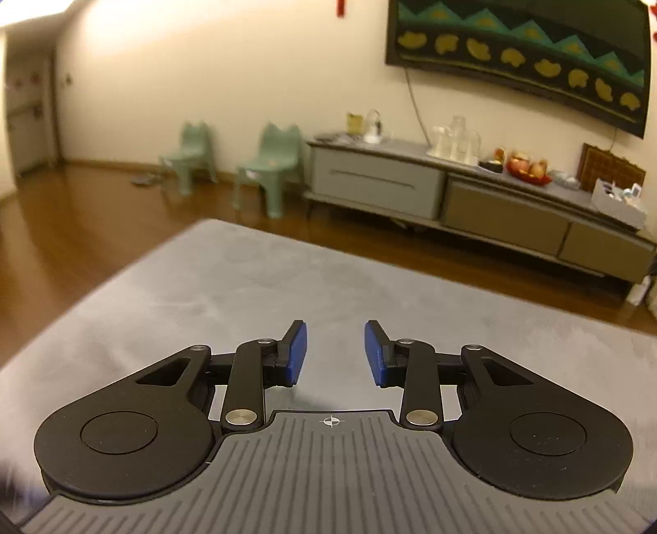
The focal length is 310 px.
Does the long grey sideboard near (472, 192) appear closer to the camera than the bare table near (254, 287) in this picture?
No
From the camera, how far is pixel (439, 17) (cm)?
105.5 centimeters
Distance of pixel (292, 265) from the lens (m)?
0.478 meters
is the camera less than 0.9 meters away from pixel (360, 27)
No
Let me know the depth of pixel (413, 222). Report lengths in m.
1.437 meters
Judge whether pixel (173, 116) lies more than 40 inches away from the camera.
Yes
